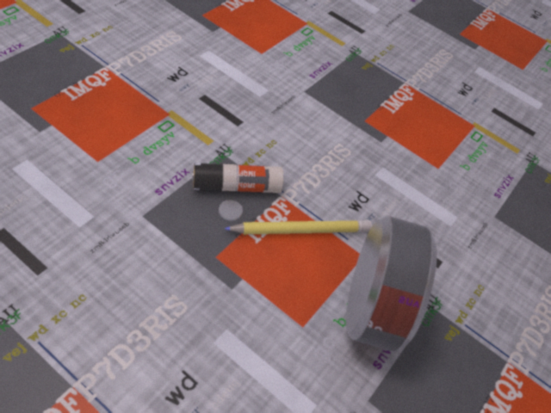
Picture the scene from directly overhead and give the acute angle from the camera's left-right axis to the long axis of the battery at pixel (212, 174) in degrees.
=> 4
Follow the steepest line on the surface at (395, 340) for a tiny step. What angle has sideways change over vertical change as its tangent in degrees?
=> 5
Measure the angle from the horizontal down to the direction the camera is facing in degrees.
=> 52
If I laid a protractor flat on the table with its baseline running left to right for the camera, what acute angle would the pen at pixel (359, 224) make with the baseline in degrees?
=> 8
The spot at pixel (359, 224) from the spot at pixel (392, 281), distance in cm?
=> 11
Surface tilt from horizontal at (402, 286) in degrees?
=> 32
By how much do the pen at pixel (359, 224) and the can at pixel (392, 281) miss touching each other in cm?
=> 3
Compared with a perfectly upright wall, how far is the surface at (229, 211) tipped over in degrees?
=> 90
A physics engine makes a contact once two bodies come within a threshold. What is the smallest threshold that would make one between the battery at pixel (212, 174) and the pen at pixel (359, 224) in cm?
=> 3
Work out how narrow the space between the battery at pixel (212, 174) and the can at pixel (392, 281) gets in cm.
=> 8
